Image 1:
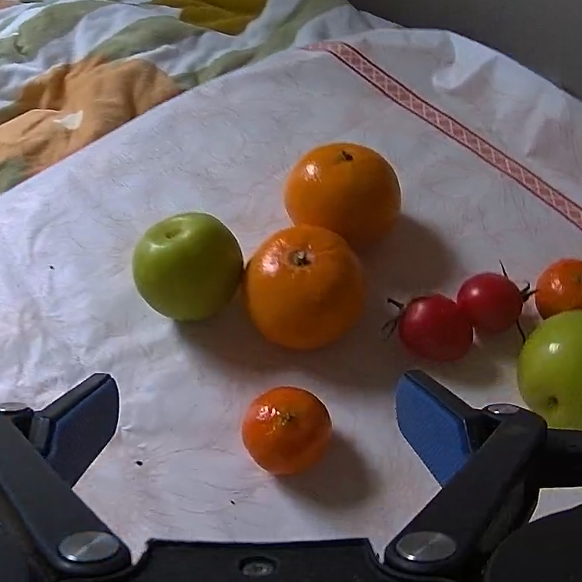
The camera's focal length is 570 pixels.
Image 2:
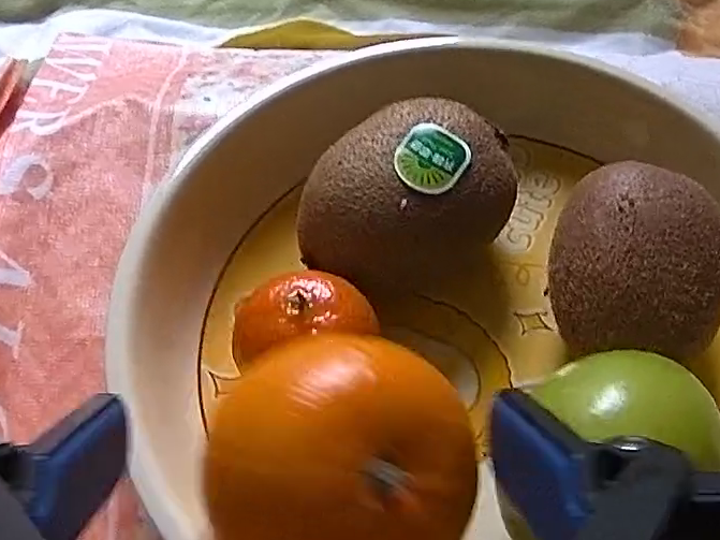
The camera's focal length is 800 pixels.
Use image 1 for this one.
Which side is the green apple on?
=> left
